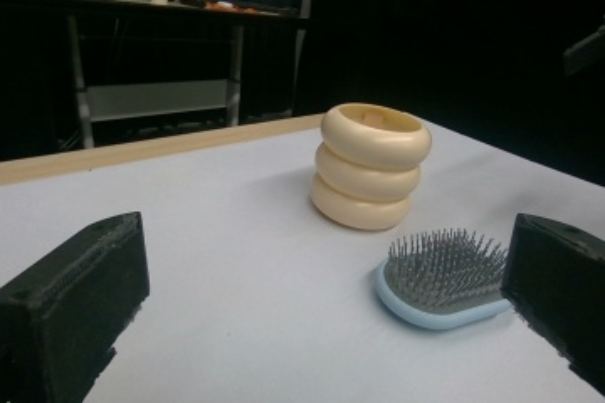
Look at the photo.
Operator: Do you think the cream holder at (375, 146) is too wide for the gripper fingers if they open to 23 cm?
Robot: Nope
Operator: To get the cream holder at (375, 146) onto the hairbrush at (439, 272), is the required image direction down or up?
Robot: Down
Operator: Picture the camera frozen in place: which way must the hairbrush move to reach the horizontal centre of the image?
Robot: Left
